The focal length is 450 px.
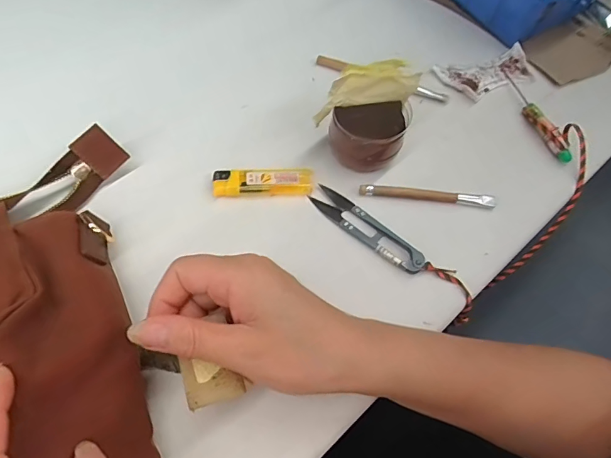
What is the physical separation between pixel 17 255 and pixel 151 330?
4.55 inches

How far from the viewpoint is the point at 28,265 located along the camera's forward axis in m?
0.272

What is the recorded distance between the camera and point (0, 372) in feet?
0.663

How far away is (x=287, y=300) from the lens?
23.0 centimetres

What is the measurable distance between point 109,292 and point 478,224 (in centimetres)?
28.0

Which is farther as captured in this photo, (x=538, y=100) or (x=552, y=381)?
(x=538, y=100)

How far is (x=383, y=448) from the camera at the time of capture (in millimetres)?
449

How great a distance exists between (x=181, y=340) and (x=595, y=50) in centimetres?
49.6

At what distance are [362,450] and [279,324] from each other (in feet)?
0.991

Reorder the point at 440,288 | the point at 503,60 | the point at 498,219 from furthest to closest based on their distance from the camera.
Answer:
the point at 503,60, the point at 498,219, the point at 440,288

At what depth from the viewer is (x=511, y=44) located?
1.535 ft

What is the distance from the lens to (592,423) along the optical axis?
0.912 feet

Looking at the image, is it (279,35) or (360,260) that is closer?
(360,260)

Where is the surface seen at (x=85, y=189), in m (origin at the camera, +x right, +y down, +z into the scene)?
(-0.169, -0.030, 0.342)

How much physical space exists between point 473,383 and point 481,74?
0.316m

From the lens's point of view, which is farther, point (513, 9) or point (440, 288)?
point (513, 9)

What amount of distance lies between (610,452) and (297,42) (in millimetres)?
426

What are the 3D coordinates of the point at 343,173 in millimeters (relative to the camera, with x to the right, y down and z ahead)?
(32, -47, 375)

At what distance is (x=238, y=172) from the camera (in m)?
0.354

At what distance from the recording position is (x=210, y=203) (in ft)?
1.161

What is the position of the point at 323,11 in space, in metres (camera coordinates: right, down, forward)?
(0.019, -0.236, 0.485)

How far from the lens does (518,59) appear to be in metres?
0.460

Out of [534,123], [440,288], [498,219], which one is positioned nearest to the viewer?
[440,288]
